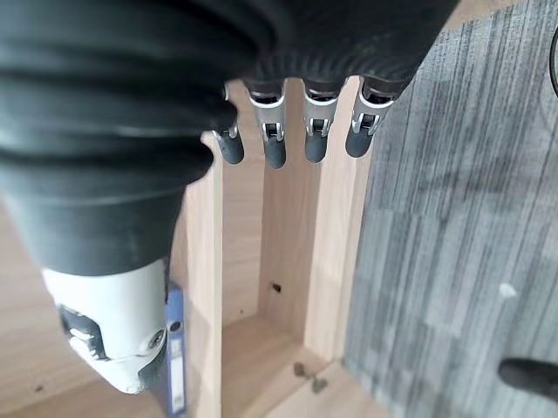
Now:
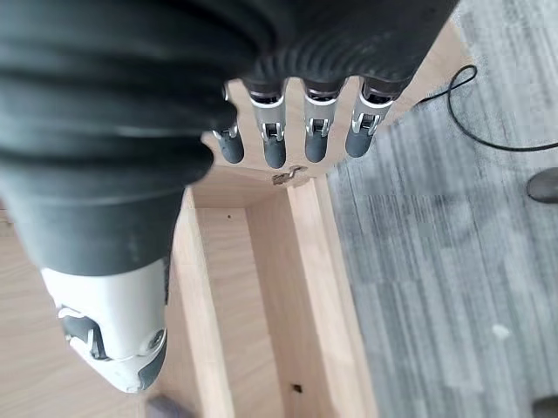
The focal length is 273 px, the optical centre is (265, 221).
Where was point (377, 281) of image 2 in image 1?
[396, 209]
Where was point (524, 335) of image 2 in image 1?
[530, 300]
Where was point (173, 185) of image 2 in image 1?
on the gripper
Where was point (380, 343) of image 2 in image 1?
[373, 270]
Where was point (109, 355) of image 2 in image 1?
on the gripper
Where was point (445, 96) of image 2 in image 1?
out of view
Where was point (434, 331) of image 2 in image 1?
[436, 273]
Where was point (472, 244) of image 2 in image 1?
[527, 197]
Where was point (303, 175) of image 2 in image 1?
hidden
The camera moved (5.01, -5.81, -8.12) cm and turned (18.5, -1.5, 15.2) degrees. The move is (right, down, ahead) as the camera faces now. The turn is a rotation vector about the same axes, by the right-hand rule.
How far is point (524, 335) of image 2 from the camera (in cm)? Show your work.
Same point in image 1: (530, 300)
Lens distortion: small
With the camera's turn undone = (530, 300) rotated by (-18.5, 1.5, -15.2) degrees = (602, 321)
Shift in x = 602 − 524 = 78 px
Pixels from centre = 602 − 265 = 337 px
Depth = (focal length × move right − pixels from centre × move ahead) ÷ shift = (273 × 5.01 − 337 × (-8.12)) ÷ 78 = (1367.73 − (-2736.44)) ÷ 78 = 4104.17 ÷ 78 = 52.6 cm
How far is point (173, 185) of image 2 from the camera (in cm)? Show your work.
Same point in image 1: it moves with the camera, so can't triangulate
Depth ≈ 5.4 cm
